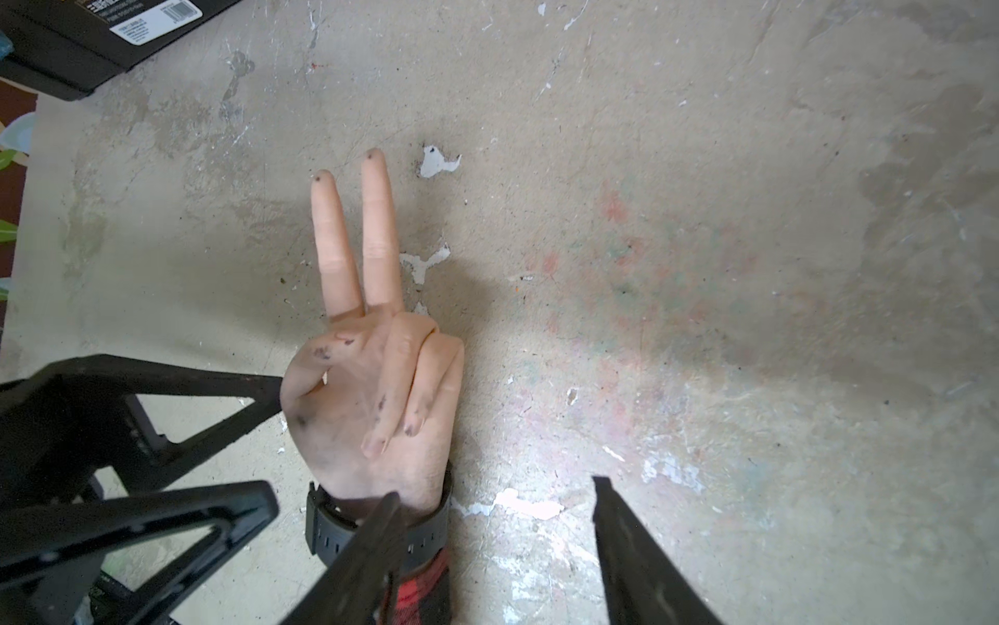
> What's the depth of the black rubbery-strapped watch seen at 331,530 in this frame in mm? No need to be exact.
169
> Please report the left/right offset of the black rubbery-strapped watch seen at 331,530 from the gripper. [mm] No need to be exact. Use signs: + is right.
-81
> image from the wrist: is it up or down to get on the black rubbery-strapped watch seen at 331,530
down
